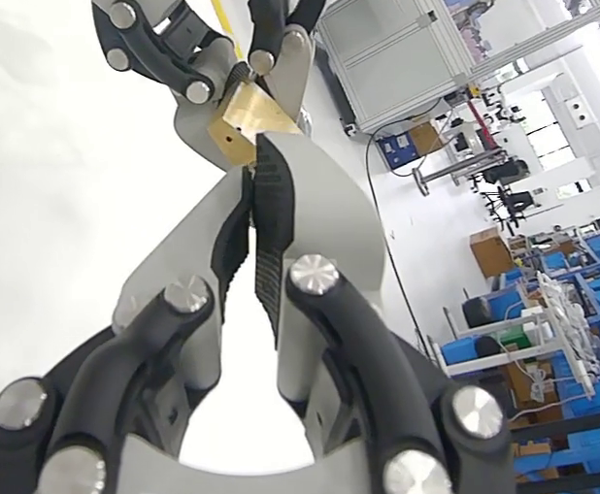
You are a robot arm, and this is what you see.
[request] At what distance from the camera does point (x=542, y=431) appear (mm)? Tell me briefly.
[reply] The range from the camera to point (x=542, y=431) is 2306 millimeters.
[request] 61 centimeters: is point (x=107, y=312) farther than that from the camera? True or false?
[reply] false
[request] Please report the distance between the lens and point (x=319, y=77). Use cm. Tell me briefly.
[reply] Along the camera's viewing axis, point (x=319, y=77) is 335.9 centimeters out.
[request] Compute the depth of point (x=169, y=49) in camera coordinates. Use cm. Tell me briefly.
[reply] The distance between the lens and point (x=169, y=49) is 13.8 centimeters.
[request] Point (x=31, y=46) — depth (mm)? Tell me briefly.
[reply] The distance between the lens and point (x=31, y=46) is 244 millimeters.
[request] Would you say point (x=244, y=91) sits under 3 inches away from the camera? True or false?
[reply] false
